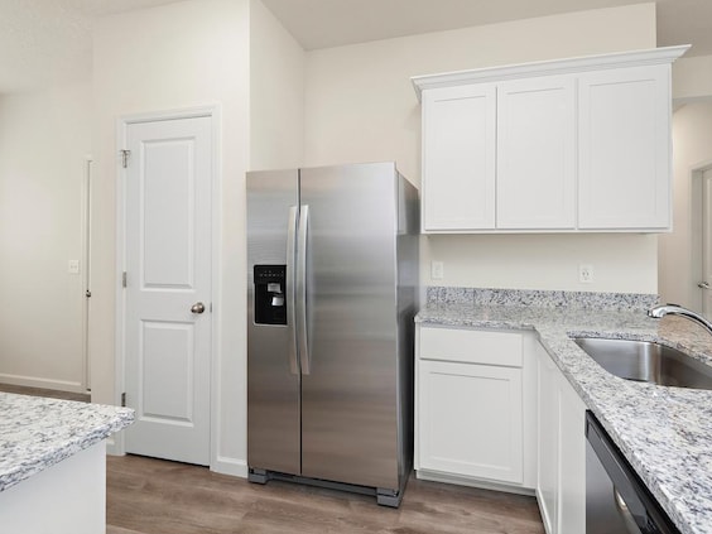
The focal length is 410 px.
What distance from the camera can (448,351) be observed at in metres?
2.18

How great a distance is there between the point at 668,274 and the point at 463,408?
3.50 m

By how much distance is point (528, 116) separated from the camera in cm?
230

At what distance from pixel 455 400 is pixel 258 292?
1233 millimetres

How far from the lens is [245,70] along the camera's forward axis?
239cm

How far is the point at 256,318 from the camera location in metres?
2.30

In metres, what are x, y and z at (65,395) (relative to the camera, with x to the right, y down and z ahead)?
(-2.62, 1.16, 3.71)

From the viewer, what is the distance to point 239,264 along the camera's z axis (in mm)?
2414

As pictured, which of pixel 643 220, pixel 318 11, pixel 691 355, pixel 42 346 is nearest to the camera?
pixel 691 355

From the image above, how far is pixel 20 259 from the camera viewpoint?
393 cm

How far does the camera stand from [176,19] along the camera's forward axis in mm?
2522

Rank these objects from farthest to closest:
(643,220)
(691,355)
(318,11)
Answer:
(318,11), (643,220), (691,355)

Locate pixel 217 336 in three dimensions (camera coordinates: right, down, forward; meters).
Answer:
(-0.82, 0.41, 2.44)

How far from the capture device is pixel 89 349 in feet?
12.0

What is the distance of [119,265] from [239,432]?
131 centimetres

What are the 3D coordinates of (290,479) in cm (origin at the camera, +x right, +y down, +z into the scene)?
(-36, 120, 230)

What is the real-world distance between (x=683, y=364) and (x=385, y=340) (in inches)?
49.6

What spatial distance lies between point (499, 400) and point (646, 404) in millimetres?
1173

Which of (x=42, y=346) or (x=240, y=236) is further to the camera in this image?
(x=42, y=346)

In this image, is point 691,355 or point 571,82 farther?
point 571,82

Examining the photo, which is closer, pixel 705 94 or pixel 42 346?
pixel 705 94

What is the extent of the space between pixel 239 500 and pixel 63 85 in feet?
12.7

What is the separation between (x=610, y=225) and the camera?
86.8 inches
